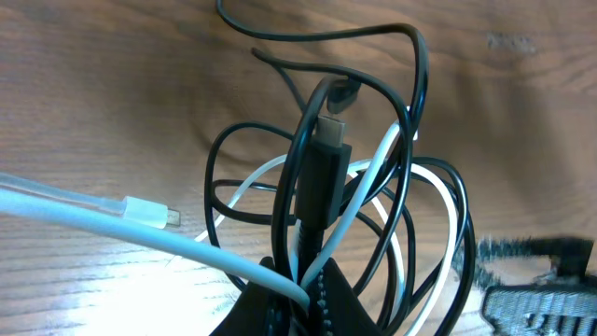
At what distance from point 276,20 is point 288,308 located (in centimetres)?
21.2

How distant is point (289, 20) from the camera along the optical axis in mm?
232

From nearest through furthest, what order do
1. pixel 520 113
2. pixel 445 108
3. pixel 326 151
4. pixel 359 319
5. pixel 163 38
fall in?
pixel 359 319, pixel 326 151, pixel 163 38, pixel 445 108, pixel 520 113

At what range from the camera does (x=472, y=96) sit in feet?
1.038

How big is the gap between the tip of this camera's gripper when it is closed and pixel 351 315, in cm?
3.6

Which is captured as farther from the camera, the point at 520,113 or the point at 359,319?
the point at 520,113

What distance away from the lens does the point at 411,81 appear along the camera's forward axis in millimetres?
282

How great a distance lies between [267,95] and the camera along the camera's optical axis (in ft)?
0.743

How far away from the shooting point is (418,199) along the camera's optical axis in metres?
0.289

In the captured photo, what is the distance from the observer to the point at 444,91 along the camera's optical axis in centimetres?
30.0

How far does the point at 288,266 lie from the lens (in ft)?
0.278

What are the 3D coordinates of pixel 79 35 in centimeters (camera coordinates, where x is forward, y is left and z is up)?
(17.8, 13.1, 7.9)

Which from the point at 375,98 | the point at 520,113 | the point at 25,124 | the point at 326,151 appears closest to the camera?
the point at 326,151

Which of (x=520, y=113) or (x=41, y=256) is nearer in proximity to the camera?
(x=41, y=256)

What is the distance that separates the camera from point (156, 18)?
19.5 cm

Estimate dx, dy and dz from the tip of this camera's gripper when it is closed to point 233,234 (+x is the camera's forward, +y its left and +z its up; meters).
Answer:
(0.124, 0.048, -0.014)

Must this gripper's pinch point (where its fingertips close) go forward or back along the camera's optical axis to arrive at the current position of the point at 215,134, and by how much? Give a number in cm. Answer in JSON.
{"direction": "forward", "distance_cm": 11.7}

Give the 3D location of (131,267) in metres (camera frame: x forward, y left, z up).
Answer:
(0.193, 0.109, -0.064)

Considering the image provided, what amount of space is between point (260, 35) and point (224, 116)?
67 mm

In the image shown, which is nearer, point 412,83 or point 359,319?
point 359,319

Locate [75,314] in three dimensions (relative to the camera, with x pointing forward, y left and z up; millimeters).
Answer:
(182, 137, -88)

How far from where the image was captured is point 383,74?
26.9 cm

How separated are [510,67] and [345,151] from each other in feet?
1.174

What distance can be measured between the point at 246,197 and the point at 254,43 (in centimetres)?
11.3

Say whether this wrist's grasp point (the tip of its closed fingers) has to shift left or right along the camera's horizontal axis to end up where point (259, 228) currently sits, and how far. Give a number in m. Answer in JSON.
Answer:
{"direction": "left", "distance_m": 0.030}

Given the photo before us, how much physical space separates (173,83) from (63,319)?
159mm

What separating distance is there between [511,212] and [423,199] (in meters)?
0.138
